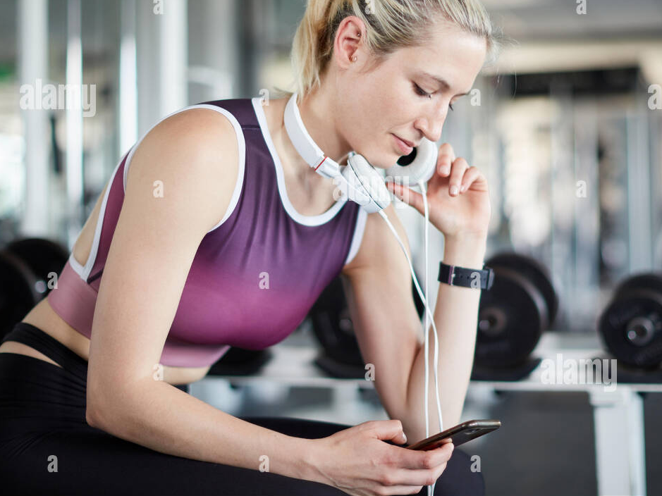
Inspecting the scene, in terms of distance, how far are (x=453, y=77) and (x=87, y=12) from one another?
5.33 meters

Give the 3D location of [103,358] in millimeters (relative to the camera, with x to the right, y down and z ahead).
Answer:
(-261, 128, 953)

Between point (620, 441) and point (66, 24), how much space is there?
240 centimetres

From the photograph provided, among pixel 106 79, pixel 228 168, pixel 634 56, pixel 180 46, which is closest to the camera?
pixel 228 168

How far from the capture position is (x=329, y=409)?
151 inches

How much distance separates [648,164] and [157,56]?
192 inches

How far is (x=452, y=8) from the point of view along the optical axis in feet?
3.44

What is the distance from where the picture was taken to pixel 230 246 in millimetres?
1083

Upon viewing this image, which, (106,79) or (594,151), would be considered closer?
(106,79)

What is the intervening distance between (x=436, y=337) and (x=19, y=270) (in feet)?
4.00

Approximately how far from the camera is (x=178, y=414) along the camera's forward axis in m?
0.96

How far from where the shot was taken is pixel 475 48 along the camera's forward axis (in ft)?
3.52

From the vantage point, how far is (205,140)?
3.32 feet

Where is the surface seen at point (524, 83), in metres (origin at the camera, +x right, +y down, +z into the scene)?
(1.60, -1.36, 6.60)

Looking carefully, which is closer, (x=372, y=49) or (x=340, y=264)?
(x=372, y=49)

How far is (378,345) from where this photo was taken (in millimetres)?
1286

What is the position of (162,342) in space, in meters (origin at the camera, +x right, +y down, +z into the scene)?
(-0.20, 0.11, 0.97)

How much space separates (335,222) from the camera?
120 cm

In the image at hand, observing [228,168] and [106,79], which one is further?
[106,79]

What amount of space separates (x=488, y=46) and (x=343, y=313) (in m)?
1.01

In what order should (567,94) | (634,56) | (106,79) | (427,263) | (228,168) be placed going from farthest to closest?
(634,56) > (567,94) > (106,79) > (427,263) > (228,168)

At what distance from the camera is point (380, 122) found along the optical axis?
107 cm

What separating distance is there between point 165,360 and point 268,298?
195 millimetres
